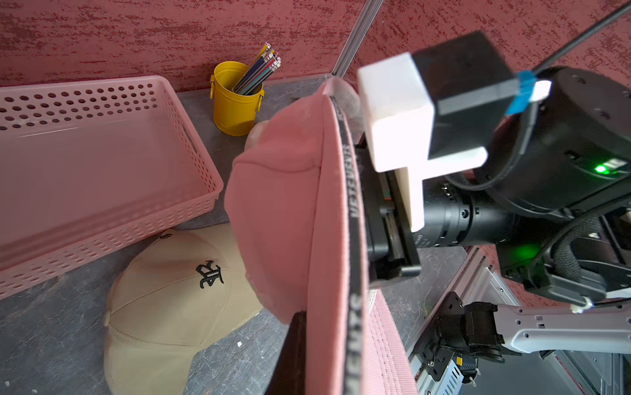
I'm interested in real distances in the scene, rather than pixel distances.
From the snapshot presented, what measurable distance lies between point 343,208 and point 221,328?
14.60 inches

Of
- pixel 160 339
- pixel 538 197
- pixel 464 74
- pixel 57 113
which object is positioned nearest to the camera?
pixel 464 74

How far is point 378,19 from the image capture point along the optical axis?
68.2cm

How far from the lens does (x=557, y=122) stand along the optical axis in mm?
114

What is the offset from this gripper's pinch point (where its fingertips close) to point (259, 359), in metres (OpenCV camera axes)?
(-0.087, 0.200, 0.267)

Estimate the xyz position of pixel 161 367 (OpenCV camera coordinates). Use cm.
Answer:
(-18.1, 19.1, 26.3)

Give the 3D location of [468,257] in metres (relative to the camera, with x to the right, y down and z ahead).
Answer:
(0.467, 0.172, 0.668)

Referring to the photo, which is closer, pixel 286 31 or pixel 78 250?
pixel 78 250

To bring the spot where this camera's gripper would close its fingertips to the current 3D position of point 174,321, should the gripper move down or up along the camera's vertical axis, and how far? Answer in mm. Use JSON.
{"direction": "down", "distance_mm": 95}

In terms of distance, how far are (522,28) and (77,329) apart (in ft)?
3.075

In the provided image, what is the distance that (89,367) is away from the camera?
289mm

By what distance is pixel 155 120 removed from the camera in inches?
18.08

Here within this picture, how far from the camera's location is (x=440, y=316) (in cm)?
51.3

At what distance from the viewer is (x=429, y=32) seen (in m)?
0.600

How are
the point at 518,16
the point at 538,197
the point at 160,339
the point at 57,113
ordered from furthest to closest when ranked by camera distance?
the point at 518,16, the point at 57,113, the point at 160,339, the point at 538,197

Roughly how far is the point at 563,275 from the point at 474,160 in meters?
0.150

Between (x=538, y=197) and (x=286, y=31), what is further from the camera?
(x=286, y=31)

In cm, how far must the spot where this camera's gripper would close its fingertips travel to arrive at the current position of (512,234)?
18.0

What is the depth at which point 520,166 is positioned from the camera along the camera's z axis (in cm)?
13.1

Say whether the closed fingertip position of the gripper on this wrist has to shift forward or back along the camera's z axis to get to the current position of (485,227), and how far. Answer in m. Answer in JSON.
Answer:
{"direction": "forward", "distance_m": 0.071}

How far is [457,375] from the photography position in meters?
0.484

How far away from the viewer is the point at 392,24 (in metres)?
0.658

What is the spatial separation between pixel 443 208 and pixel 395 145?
0.099m

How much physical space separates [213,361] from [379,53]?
85.1cm

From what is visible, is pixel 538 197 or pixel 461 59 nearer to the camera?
pixel 461 59

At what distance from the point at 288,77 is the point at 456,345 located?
0.768 meters

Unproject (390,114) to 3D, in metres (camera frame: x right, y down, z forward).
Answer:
(0.027, -0.027, 0.077)
